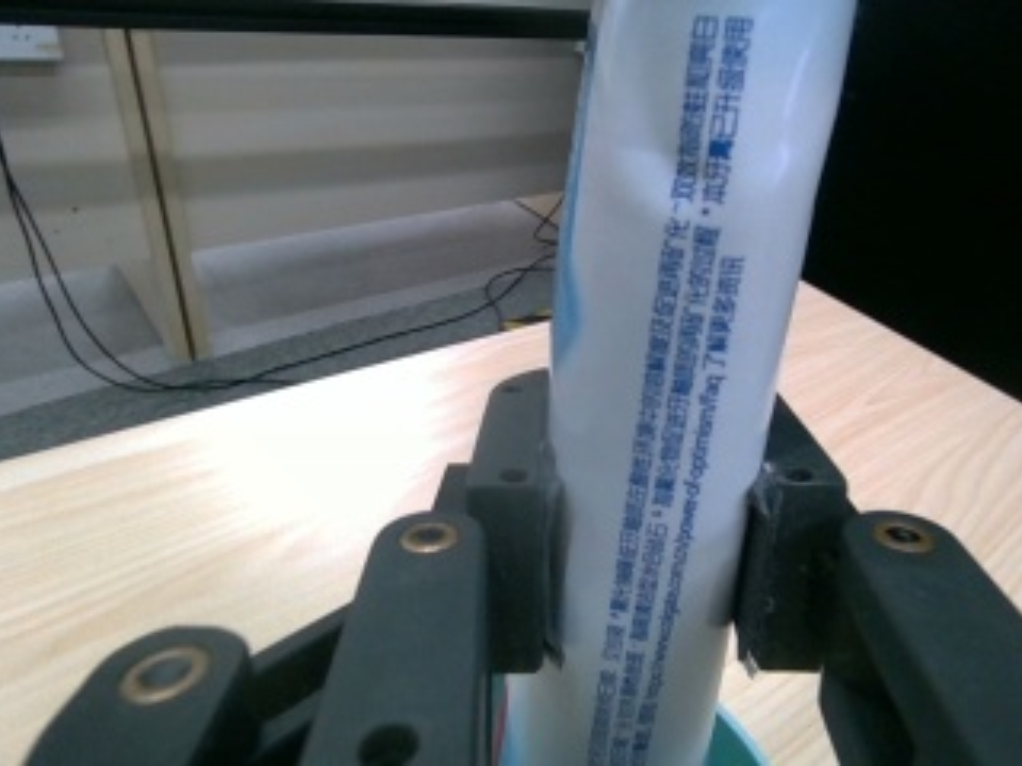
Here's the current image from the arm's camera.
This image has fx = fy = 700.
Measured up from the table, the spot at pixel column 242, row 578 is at 0.0 centimeters.
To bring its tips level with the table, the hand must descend 17.0 centimeters.
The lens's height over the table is 24.0 centimeters.
